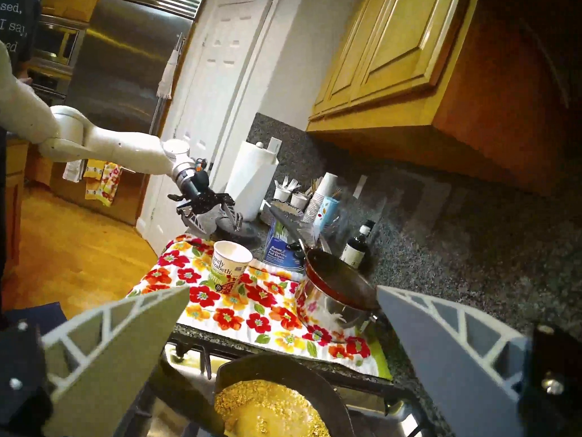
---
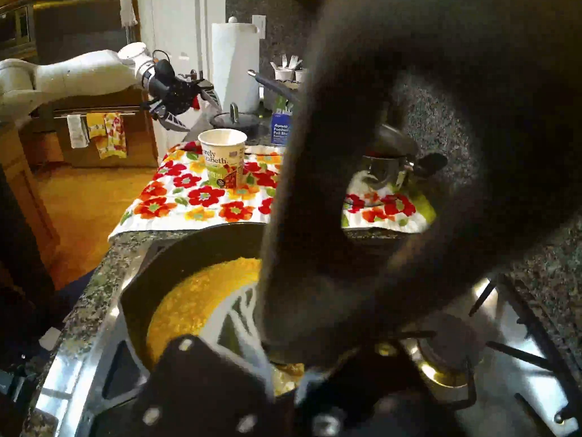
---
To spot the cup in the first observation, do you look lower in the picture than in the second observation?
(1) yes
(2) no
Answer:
(1) yes
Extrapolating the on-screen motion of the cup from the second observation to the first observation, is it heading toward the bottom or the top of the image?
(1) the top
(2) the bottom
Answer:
(2) the bottom
